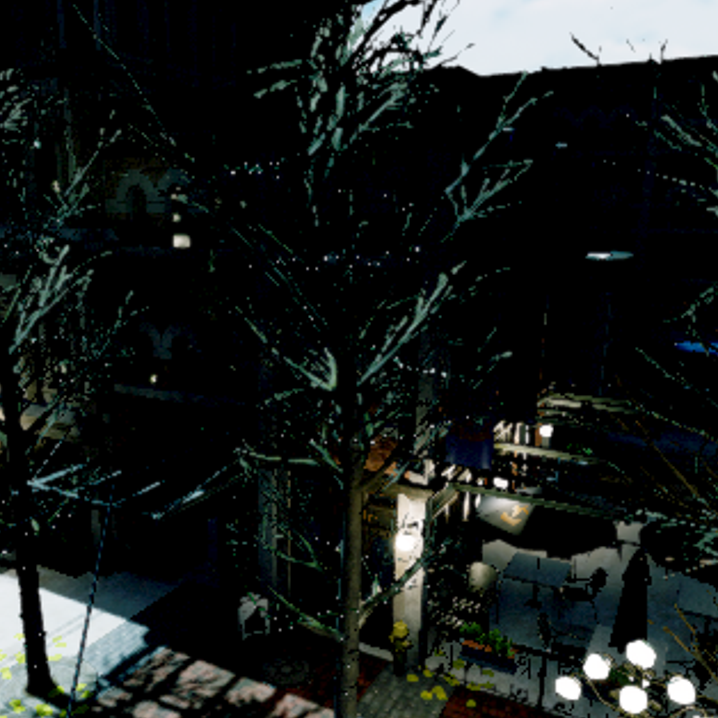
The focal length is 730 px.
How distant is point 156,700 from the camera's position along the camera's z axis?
37.9ft

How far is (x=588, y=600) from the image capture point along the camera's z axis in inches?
577

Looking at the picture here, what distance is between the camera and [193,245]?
44.3 ft

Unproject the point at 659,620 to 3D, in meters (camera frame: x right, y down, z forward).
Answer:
(5.90, 5.25, 14.78)

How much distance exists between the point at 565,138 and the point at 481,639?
510 inches

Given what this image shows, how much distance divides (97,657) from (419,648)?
579 centimetres

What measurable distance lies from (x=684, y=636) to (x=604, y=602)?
162 cm

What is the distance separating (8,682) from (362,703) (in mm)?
6031

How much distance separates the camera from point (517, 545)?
13665 mm

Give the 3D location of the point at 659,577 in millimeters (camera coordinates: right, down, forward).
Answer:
(6597, 4919, 16607)

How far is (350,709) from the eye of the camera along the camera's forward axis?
383 inches

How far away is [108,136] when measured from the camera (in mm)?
13861

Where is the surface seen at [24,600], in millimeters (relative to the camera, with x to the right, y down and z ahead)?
(-5432, 3920, 11185)

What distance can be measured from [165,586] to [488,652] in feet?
23.4

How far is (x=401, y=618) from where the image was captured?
1287 cm

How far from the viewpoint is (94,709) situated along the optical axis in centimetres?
1124

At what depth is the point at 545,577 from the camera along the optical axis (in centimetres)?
1466
